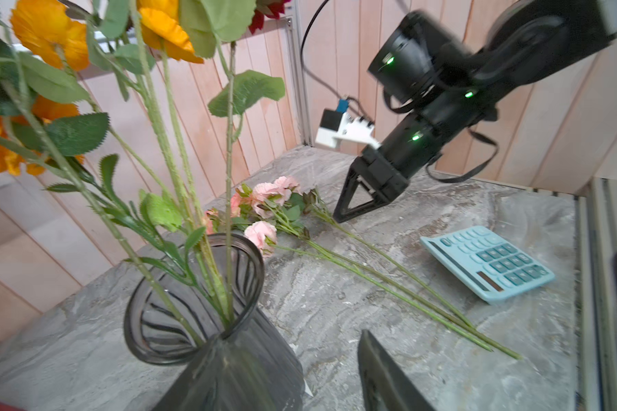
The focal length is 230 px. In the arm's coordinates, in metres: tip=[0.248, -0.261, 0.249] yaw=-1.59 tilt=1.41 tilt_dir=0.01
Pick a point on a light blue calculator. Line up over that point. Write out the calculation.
Light blue calculator: at (496, 269)
Going straight down, the gripper lands: below the picture
Offset right in the picture ~ 0.260 m
Offset up in the picture ~ 0.172 m
Picture right, in the arm's axes = (cos(yaw), sin(yaw)) = (cos(-1.59), sin(-1.59)) = (-0.019, -1.000)
Picture up, in the arm's axes = (-sin(yaw), cos(yaw)) = (1.000, -0.019)
Move = offset right * picture right + offset up * picture up = 0.260 * (-0.019, -1.000) + 0.172 * (1.000, -0.019) = (0.167, -0.263) m
Goal = tip + move = (0.248, -0.261) + (0.167, -0.263) = (0.415, -0.524) m
Distance to move = sqrt(0.167**2 + (-0.263)**2) = 0.312 m
Already lined up (within 0.02 m)? 0.312 >= 0.02, so no
